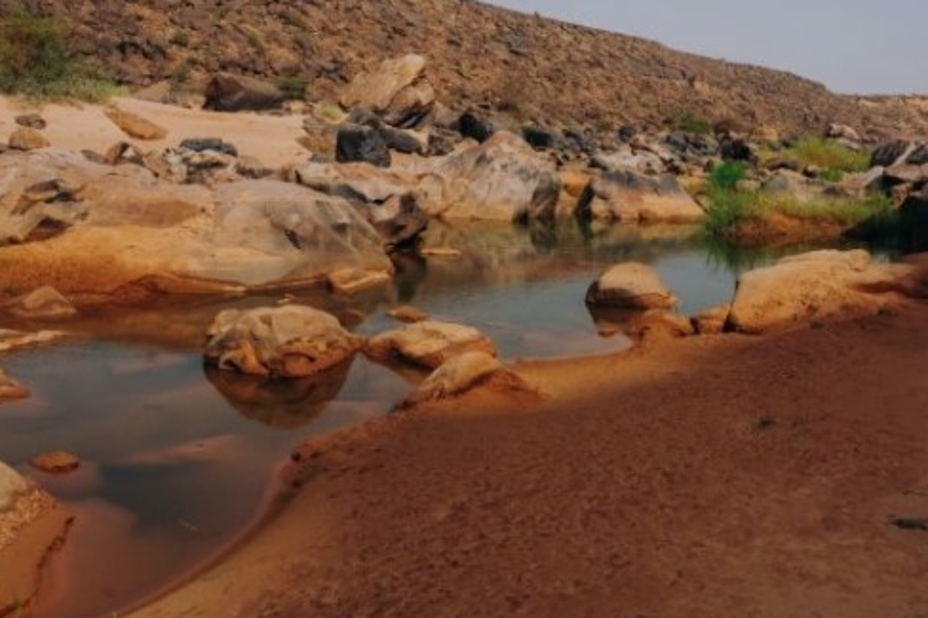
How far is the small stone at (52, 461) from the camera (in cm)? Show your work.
Opposite edges: (30, 465), (78, 458)
Actual size ≈ 33.2 cm
Apparent size = √((78 − 30)² + (465 − 458)²) = 49 px
Focal length ≈ 940 px
Distance = focal length × actual size ÷ apparent size = 940 × 33.2 ÷ 49 = 636.9 cm
